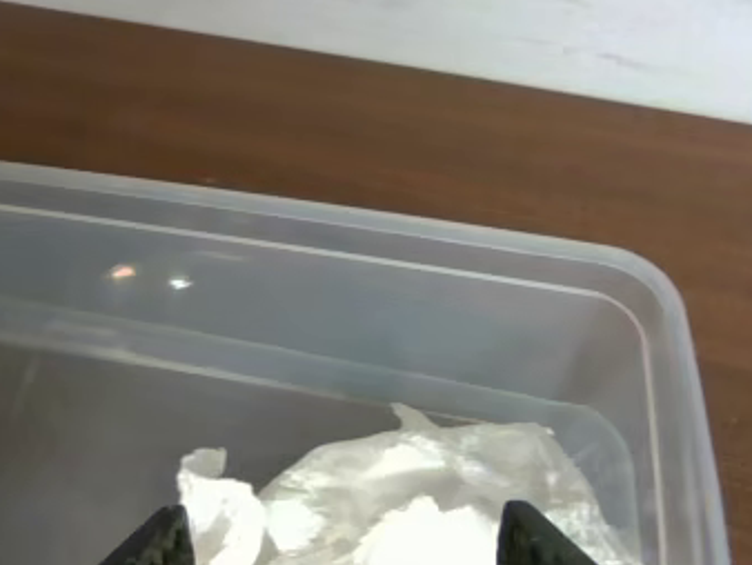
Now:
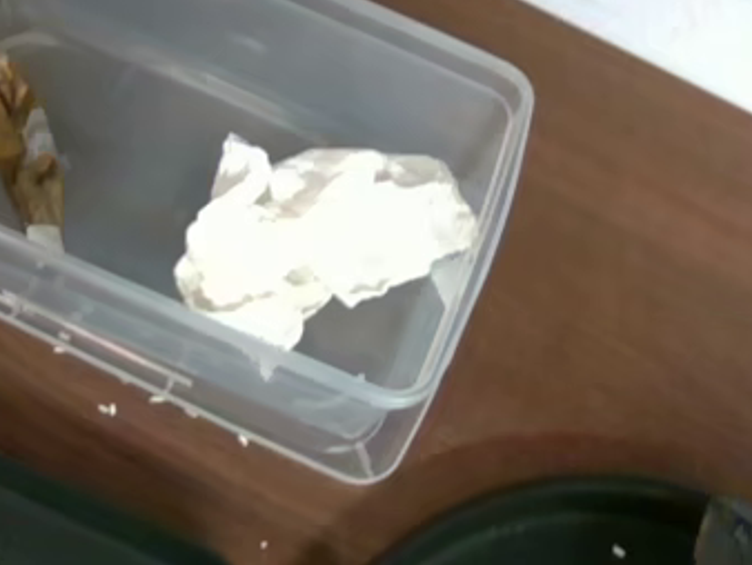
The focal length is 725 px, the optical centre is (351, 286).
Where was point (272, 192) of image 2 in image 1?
[275, 542]
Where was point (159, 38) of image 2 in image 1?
[64, 306]
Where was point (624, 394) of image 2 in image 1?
out of view
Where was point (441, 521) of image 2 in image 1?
out of view
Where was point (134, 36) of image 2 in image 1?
[31, 311]
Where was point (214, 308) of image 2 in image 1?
out of view
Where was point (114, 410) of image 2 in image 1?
out of view
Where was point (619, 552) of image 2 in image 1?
out of view
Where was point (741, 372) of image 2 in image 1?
out of view
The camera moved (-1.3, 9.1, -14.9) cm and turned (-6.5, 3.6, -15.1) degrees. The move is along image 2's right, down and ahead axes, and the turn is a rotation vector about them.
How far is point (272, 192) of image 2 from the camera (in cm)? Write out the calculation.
Match in image 1: (275, 542)
Lens distortion: small
Corrected for the turn = (275, 542) rotated by (6.5, -3.6, 15.1) degrees = (180, 422)
Shift in y = 422 − 192 = 230 px
Pixels from centre = 422 − 286 = 136 px
Depth = (focal length × move down − pixels from centre × move ahead) / shift = (725 × 9.1 − 136 × (-14.9)) / 230 = (6597.5 − (-2026.4)) / 230 = 8623.9 / 230 = 37.5 cm
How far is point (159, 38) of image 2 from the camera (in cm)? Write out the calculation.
Match in image 1: (64, 306)
Lens distortion: small
Corrected for the turn = (64, 306) rotated by (6.5, -3.6, 15.1) degrees = (23, 139)
Shift in x = 23 − 159 = -136 px
Pixels from centre = 23 − 351 = -328 px
Depth = (focal length × move right − pixels from centre × move ahead) / shift = (725 × (-1.3) − (-328) × (-14.9)) / (-136) = (-942.5 − 4887.2) / (-136) = -5829.7 / (-136) = 42.9 cm
